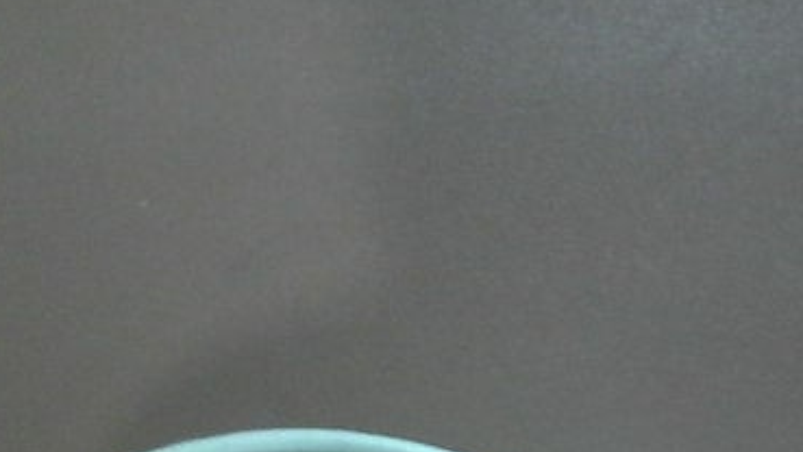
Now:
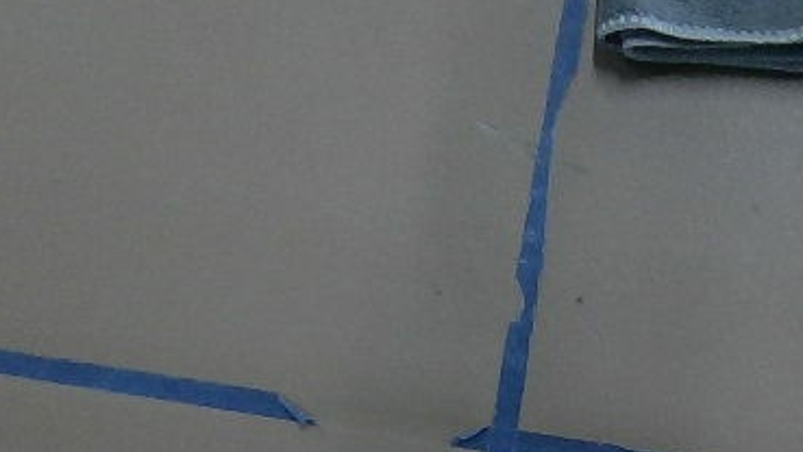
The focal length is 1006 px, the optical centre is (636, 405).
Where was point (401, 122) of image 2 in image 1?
out of view
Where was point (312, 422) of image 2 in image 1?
out of view
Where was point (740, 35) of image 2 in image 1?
out of view
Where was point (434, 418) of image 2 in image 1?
out of view
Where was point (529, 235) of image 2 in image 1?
out of view
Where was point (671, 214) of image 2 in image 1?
out of view
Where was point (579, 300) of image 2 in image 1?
out of view
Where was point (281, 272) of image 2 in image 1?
out of view
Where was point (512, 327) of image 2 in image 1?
out of view
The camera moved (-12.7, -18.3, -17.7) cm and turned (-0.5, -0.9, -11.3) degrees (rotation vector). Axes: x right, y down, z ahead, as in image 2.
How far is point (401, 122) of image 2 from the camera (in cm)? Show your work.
In image 1: out of view, so can't triangulate
Depth ≈ 39.0 cm
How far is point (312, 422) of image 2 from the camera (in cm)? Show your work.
In image 1: out of view, so can't triangulate
Depth ≈ 38.7 cm
